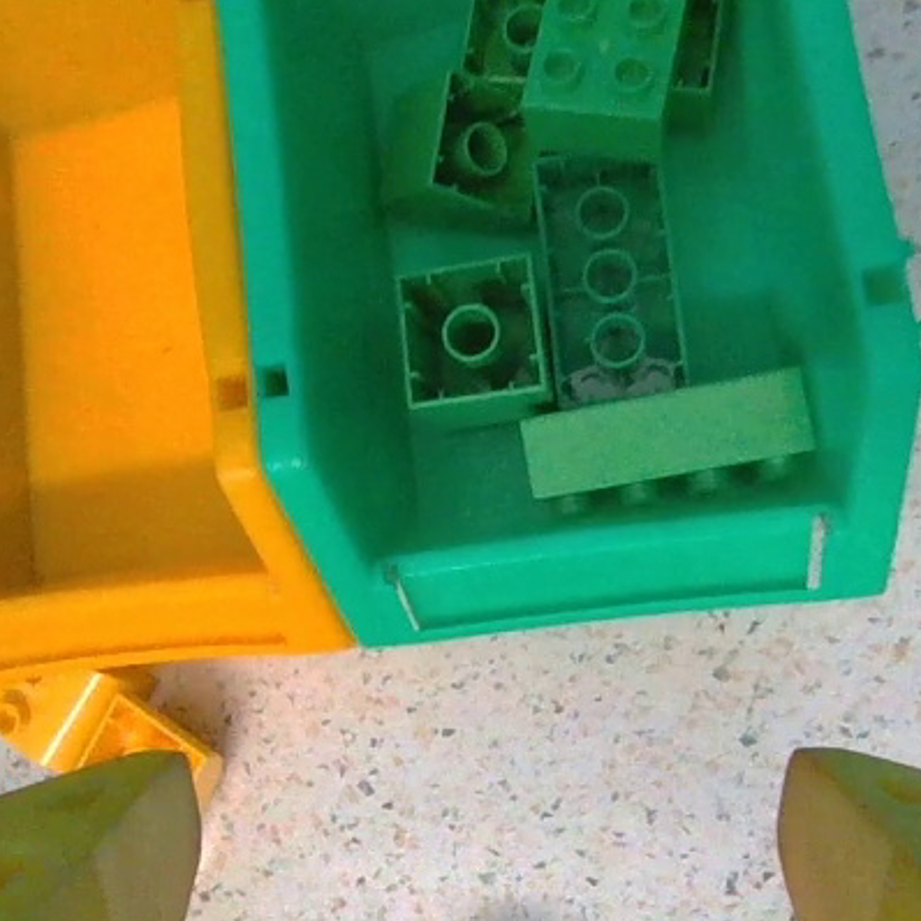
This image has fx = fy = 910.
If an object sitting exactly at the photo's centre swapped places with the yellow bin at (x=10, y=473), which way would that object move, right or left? left
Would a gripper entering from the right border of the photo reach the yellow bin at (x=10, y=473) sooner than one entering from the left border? no
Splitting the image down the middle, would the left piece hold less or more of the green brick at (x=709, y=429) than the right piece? less
